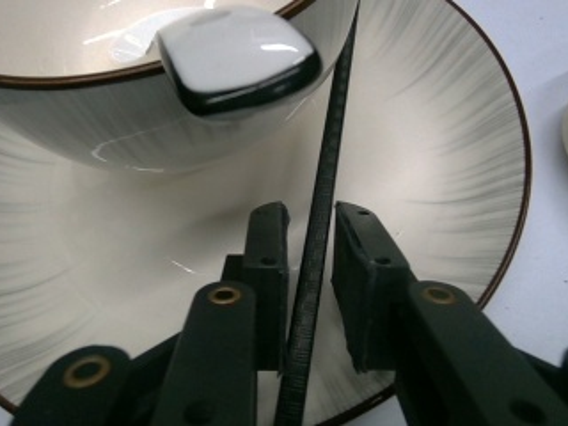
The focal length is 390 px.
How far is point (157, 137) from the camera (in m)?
0.085
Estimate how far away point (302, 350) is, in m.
0.074
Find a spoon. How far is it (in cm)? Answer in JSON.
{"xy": [236, 57], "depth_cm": 4.7}
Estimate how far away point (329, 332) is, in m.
0.095
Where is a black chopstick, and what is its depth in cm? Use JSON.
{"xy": [320, 220], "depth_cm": 8.4}
